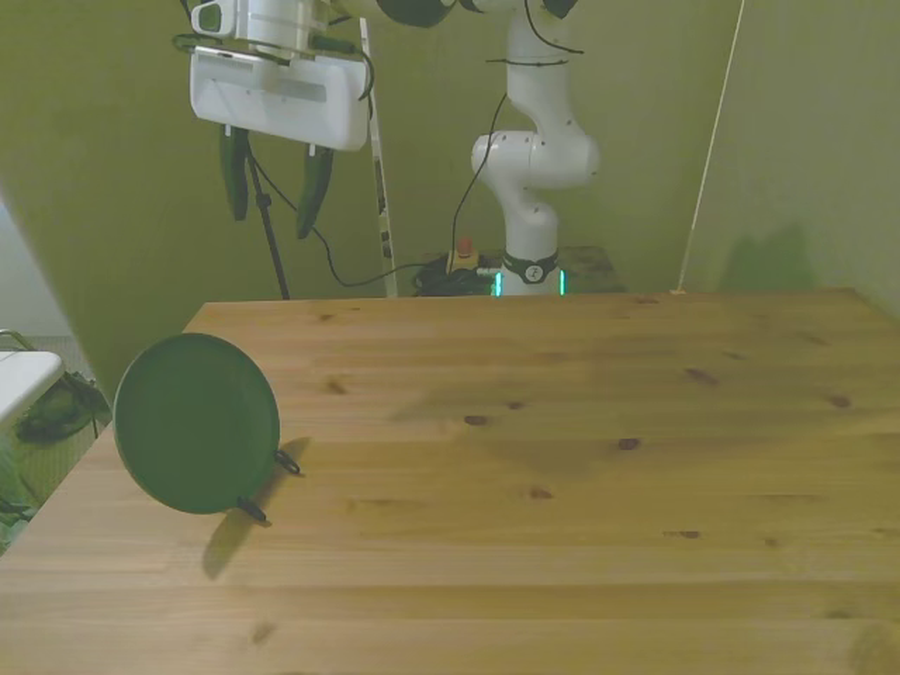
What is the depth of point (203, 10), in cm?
52.6
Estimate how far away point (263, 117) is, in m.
0.550
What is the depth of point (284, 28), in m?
0.499
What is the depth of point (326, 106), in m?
0.520
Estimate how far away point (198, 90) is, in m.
0.572
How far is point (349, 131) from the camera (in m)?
0.521
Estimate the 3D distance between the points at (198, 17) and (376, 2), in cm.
17.1
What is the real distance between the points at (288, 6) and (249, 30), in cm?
4.2
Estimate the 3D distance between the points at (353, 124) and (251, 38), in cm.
11.6
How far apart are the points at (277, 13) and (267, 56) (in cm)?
4.0
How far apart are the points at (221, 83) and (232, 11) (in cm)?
7.5
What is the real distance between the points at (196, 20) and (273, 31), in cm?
9.8
